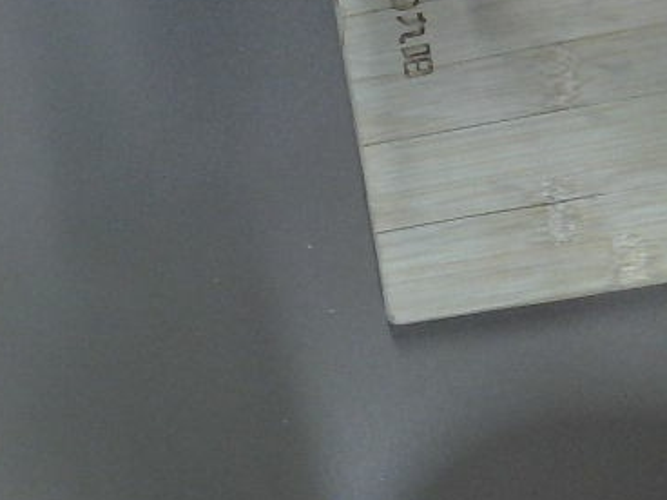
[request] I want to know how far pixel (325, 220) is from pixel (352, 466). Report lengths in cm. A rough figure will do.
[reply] approximately 9 cm
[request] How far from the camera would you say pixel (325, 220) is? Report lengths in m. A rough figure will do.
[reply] approximately 0.31 m
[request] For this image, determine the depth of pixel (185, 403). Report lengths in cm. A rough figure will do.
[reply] approximately 32 cm
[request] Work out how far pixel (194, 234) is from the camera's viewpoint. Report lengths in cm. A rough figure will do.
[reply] approximately 32 cm
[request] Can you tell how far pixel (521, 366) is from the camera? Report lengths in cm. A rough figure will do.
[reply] approximately 32 cm
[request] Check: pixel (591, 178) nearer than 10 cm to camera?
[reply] no
